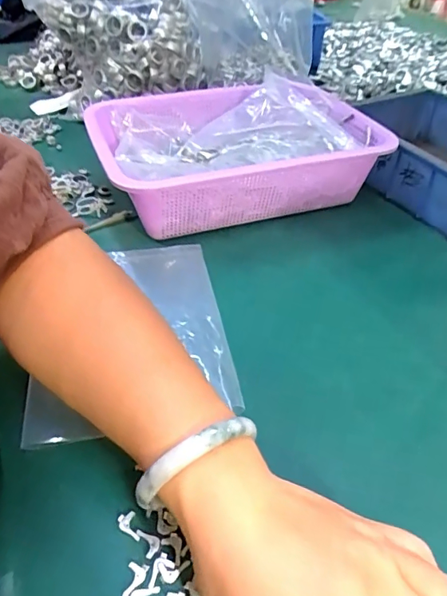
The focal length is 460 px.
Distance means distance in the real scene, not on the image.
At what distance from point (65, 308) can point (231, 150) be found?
0.346 m

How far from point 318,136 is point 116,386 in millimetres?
381

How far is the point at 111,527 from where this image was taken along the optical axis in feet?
0.856

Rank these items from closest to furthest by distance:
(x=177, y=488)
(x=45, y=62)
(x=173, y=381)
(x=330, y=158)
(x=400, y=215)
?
(x=177, y=488) → (x=173, y=381) → (x=330, y=158) → (x=400, y=215) → (x=45, y=62)

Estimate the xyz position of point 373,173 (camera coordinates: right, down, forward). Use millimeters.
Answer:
(179, -148, 548)

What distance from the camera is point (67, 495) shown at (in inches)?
10.79

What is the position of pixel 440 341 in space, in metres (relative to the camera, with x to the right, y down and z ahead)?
(0.177, 0.035, 0.375)

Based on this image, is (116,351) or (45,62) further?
(45,62)

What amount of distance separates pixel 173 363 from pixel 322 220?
0.321 m

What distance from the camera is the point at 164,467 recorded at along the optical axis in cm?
20.9

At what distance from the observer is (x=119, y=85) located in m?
0.636

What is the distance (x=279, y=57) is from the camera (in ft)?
2.125

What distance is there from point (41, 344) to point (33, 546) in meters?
0.111

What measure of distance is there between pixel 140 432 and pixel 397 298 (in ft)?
0.923

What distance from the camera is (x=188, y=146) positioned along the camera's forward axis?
1.786ft

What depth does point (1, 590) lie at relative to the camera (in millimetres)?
237

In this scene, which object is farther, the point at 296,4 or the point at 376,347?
the point at 296,4

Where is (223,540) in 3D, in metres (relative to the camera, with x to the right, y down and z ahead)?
(0.000, 0.101, 0.193)

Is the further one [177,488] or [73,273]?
[73,273]

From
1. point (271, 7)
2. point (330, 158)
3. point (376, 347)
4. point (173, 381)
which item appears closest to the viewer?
point (173, 381)

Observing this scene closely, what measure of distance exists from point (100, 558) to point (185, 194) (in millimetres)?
292

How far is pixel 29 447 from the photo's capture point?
0.967 feet

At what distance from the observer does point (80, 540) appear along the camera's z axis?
0.256 metres
